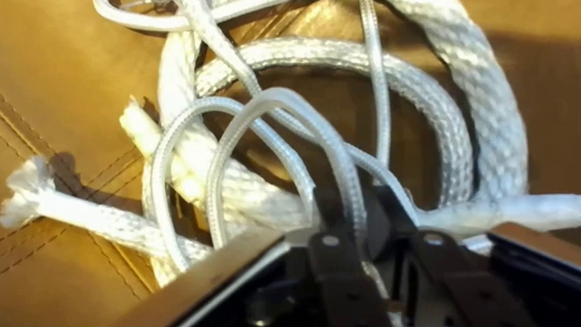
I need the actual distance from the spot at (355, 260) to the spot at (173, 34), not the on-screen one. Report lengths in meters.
0.156 meters
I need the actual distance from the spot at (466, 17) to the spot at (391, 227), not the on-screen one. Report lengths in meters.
0.116 meters
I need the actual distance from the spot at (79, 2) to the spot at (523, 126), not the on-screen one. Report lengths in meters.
0.219 meters
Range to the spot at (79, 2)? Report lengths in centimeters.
24.8 centimeters
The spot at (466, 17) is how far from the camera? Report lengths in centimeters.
21.3 centimeters
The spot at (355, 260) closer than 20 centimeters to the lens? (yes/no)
yes
